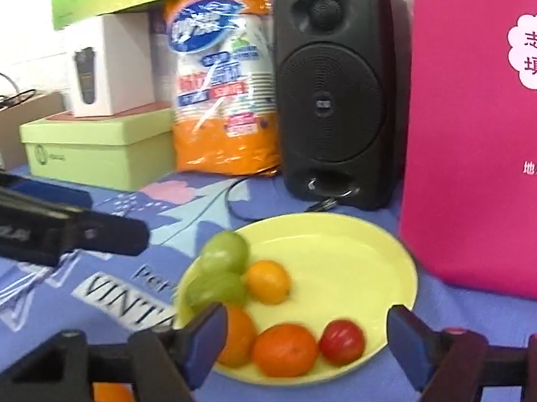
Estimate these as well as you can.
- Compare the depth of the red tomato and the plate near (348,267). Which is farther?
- the plate
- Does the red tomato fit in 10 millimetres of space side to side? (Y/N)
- N
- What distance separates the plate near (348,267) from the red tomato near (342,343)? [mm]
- 105 millimetres
